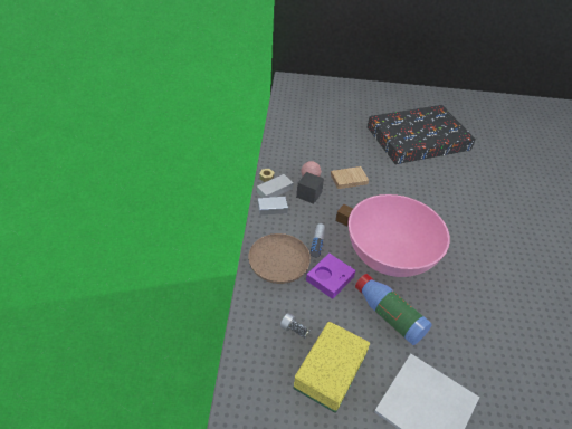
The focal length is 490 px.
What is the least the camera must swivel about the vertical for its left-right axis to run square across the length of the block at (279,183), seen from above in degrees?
50°
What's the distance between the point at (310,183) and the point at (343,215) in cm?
9 cm
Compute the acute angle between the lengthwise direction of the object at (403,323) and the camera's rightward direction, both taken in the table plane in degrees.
49°
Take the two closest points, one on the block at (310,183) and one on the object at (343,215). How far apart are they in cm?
6 cm
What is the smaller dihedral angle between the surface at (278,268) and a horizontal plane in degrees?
0°
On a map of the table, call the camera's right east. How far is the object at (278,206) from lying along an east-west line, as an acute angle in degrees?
10°
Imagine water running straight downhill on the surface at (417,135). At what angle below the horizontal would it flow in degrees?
0°
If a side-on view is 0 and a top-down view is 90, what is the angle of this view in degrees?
45°
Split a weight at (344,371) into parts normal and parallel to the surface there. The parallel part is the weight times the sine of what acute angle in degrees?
0°
